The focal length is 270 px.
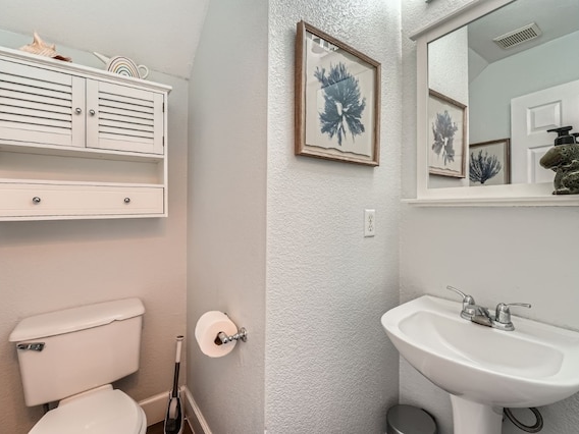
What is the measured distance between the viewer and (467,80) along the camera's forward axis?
117 cm

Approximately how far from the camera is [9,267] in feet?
4.24

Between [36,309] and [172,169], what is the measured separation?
0.96 metres

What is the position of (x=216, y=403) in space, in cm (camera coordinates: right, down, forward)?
(-35, 91, 133)

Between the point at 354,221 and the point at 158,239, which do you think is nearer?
the point at 354,221

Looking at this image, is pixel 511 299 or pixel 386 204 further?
pixel 386 204

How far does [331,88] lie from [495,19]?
71 cm

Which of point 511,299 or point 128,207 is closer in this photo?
point 511,299

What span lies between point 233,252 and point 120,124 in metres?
0.84

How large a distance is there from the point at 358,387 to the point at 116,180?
1601 millimetres

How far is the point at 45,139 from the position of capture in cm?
117

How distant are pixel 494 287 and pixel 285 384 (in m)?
0.89

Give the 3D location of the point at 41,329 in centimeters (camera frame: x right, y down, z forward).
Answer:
(-108, 49, 120)

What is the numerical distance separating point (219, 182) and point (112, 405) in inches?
43.0

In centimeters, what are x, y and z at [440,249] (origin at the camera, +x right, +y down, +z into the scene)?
(69, 15, 123)

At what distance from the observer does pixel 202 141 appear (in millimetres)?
1495

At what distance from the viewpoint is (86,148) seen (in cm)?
125

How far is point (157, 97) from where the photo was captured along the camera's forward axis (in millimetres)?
1398

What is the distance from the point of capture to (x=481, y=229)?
3.64 feet

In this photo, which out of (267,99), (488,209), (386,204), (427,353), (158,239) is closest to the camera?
(427,353)

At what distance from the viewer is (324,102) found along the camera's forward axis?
1.03m

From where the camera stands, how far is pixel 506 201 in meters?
0.99

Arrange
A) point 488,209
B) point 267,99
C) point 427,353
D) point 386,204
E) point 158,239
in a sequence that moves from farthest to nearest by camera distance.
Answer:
point 158,239
point 386,204
point 488,209
point 267,99
point 427,353
